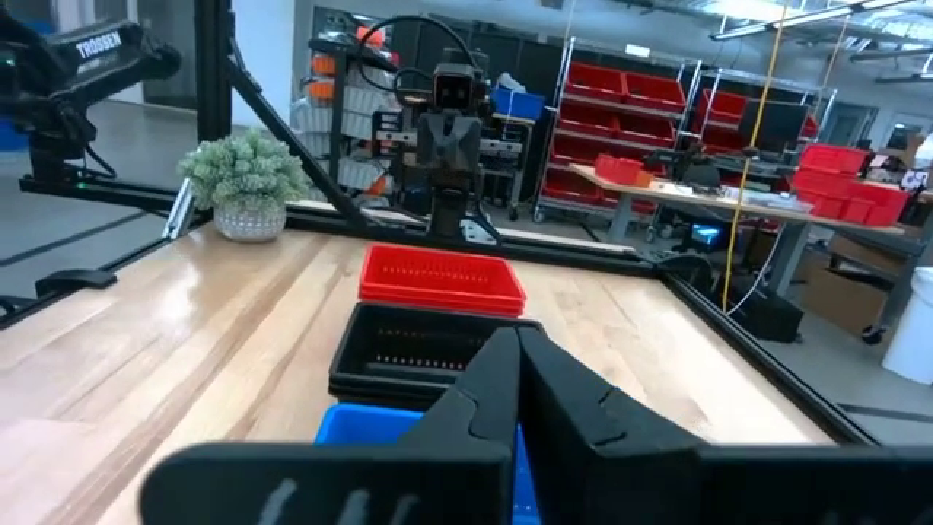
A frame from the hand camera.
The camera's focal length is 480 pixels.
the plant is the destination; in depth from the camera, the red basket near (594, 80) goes closer
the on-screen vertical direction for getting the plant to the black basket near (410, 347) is down
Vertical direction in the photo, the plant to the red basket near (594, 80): up.
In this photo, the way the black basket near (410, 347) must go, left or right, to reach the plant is left.
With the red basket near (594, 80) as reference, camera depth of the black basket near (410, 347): closer.
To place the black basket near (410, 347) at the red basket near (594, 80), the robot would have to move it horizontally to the right in the image.
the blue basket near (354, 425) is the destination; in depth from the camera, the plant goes closer
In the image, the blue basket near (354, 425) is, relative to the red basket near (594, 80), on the left.
